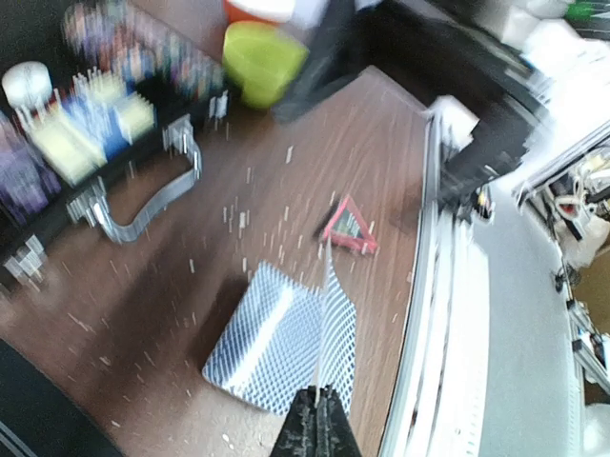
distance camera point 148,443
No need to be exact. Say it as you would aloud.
Fifteen centimetres
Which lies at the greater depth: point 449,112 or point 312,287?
Point 449,112
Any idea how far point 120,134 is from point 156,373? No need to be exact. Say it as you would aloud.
Seventeen centimetres
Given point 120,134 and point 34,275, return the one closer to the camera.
Point 34,275
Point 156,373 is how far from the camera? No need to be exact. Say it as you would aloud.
Seventeen centimetres
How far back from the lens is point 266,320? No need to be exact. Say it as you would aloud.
Twenty centimetres
